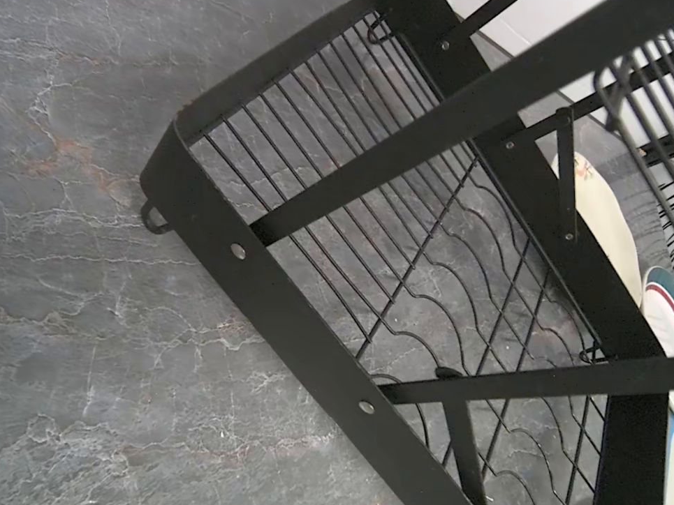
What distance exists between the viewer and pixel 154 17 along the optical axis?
28.5 cm

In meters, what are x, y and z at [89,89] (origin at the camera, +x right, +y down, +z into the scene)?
(-0.133, -0.081, 0.244)

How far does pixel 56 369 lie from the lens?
0.198 m

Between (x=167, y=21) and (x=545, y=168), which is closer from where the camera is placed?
(x=167, y=21)

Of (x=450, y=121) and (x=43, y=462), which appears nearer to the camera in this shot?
(x=450, y=121)

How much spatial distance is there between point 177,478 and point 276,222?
0.421ft

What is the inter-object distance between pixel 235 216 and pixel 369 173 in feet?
0.239

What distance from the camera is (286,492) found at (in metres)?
0.252

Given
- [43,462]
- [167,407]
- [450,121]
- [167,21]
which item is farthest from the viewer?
[167,21]

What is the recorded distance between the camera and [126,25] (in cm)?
27.1

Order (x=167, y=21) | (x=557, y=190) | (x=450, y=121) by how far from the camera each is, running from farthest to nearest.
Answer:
(x=557, y=190)
(x=167, y=21)
(x=450, y=121)

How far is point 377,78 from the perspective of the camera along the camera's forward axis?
1.326 feet

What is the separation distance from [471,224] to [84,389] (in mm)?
308

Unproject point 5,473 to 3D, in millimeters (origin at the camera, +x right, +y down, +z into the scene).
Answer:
(-133, 83, 176)

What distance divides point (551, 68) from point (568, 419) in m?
0.376

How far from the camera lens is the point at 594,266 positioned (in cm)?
43.7

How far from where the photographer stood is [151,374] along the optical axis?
22.4cm

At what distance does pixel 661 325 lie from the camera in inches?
25.10

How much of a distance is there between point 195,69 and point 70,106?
3.33 inches

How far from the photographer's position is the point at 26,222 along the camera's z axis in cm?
20.6

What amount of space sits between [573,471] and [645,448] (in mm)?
66

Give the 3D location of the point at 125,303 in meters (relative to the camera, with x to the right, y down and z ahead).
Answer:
(-0.105, 0.024, 0.225)

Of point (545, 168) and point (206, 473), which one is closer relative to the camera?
point (206, 473)
